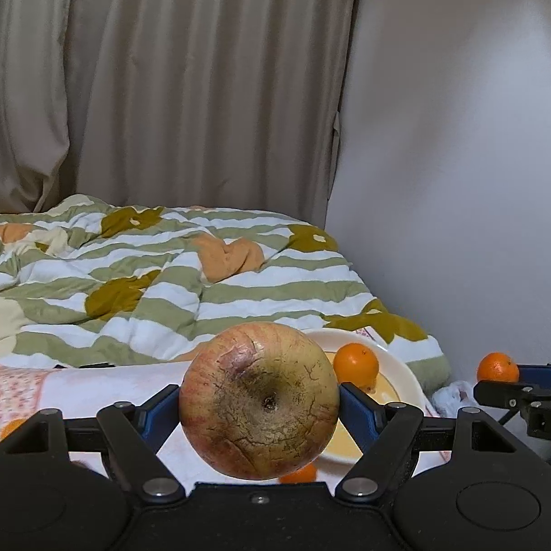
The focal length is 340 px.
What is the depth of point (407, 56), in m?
0.77
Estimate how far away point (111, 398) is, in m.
0.34
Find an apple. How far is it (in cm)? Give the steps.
Location: (258, 400)
Edges: (179, 409), (338, 392)
Apparent size = √((338 - 179)² + (409 - 392)²) = 160 px
Real size ≈ 6.3 cm
Depth = focal length × real size / apparent size = 340 × 6.3 / 160 = 13.4 cm
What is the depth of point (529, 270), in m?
0.58
